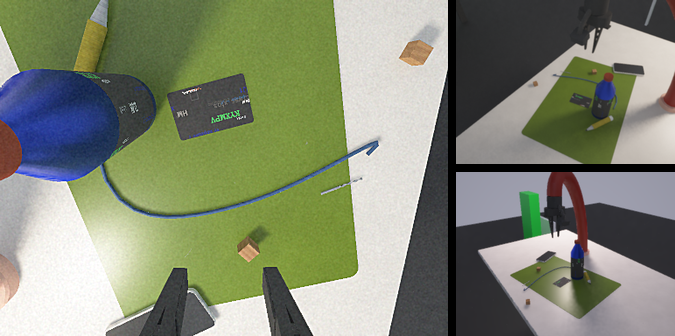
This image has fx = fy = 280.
Q1. Of the cube at (248, 248) and the bottle at (69, 121), which is a longer way from the camera?
A1. cube

Q2. distance the bottle at (69, 121) and the marker at (93, 39)
Measure in mm. Just the number.
A2. 162

Q3. Work out how far the card at (211, 107) is from the cube at (248, 248). Measure in mm. Just the number.
A3. 175

Q4. how much farther is the surface at (307, 150) compared to the marker at (93, 39)
Measure in mm. Just the number.
A4. 58

Q5. What depth would a depth sensor at the camera report for the phone at (192, 325) (mm)? Just the number.
A5. 387

Q6. When you look at this picture and think about how far things are from the camera, which would you say is nearer, the surface at (216, 203) or the surface at (26, 72)?
A6. surface at (26, 72)

